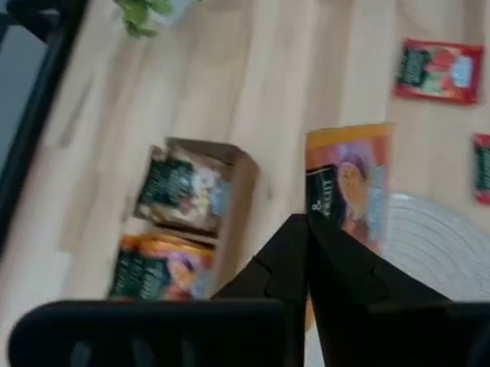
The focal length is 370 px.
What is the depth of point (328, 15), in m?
0.40
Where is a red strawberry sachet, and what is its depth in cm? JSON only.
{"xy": [442, 64], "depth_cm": 35.4}
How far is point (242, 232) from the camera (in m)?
0.35
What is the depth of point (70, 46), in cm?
47.4
